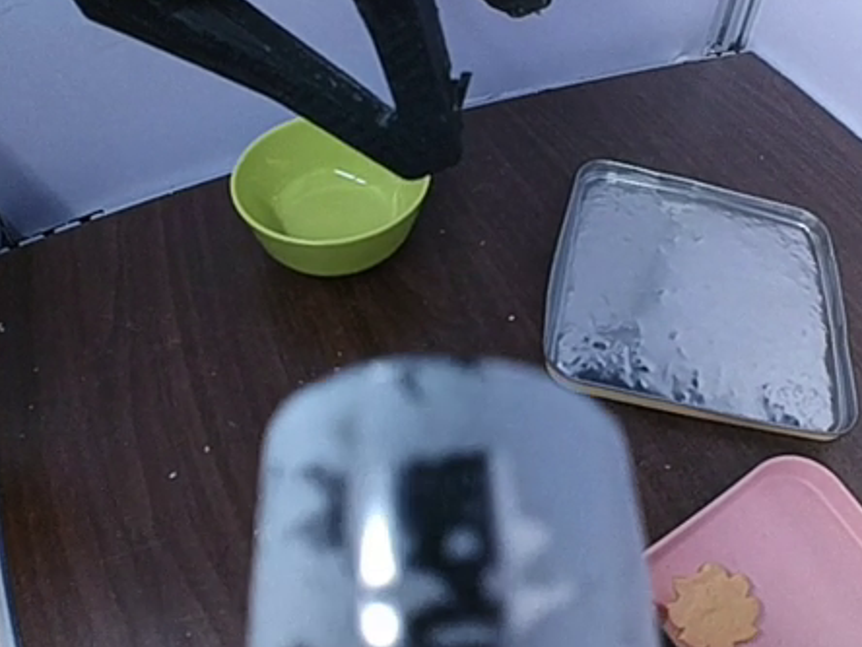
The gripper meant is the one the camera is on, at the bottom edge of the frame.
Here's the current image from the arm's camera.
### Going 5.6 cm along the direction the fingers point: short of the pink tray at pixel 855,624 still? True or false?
true

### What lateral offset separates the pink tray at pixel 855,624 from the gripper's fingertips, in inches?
I'd say 6.9 in right.

